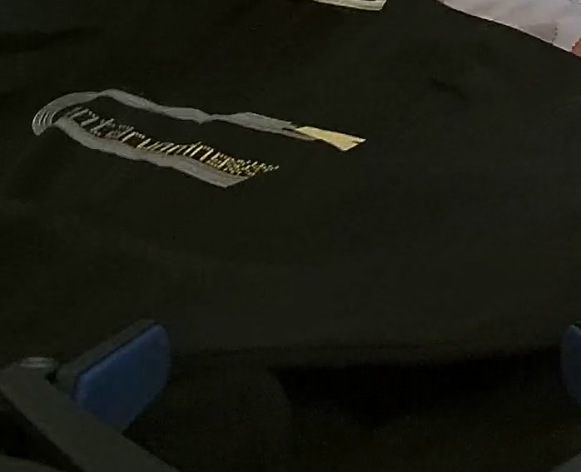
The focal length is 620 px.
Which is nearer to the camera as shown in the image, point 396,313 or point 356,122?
point 396,313

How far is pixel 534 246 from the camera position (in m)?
0.236

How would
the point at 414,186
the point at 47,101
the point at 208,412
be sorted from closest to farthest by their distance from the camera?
the point at 208,412
the point at 414,186
the point at 47,101

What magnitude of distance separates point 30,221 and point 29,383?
0.184 meters

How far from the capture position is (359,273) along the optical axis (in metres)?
0.236

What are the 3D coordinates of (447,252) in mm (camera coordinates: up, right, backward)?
(-7, 63, -244)

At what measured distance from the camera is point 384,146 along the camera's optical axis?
320 mm

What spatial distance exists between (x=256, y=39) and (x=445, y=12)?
5.64 inches

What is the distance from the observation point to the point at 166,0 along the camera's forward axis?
43.4 cm

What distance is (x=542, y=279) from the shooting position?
219mm

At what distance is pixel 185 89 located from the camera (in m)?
0.382

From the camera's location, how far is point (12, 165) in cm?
31.5

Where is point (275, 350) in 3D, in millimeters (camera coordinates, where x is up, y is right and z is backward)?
(-36, -5, -191)

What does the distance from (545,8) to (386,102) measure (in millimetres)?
180

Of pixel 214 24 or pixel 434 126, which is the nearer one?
pixel 434 126

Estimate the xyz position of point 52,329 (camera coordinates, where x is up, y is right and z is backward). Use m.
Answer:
(-0.033, -0.082, -0.201)

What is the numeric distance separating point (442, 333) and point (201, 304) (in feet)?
0.271

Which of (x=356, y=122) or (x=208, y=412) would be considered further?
(x=356, y=122)

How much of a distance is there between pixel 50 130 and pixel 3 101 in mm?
59

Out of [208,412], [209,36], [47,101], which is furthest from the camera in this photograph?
[209,36]

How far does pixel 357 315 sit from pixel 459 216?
0.269ft

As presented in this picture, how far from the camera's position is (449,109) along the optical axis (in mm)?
353

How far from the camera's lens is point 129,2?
42.8 centimetres
